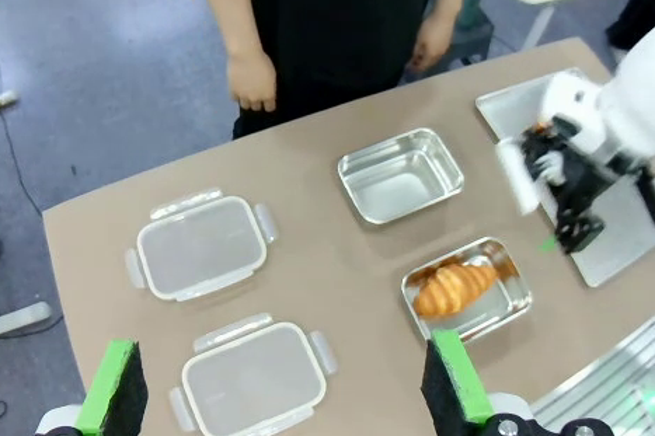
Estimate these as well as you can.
**Find the distance between the tray at (507, 299) and the container at (202, 243).
(1) 48.5 cm
(2) 96.0 cm
(3) 24.5 cm
(4) 12.4 cm**
1

**What is the real-world size of the container at (202, 243) at its longest?
(1) 50.4 cm
(2) 34.5 cm
(3) 23.7 cm**
3

